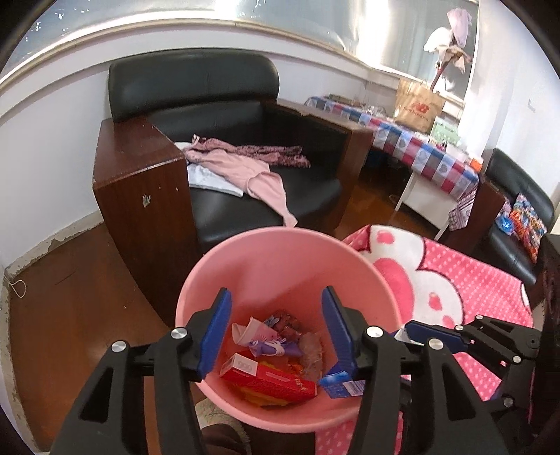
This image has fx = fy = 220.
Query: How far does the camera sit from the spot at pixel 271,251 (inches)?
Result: 11.1 in
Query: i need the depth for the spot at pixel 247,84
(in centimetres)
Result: 81.4 cm
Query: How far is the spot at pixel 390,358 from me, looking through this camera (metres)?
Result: 0.062 m
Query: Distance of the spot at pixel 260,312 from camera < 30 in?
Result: Yes
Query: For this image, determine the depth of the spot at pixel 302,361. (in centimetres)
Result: 32.5 cm
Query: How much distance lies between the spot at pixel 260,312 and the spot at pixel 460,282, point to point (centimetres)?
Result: 37.1 cm
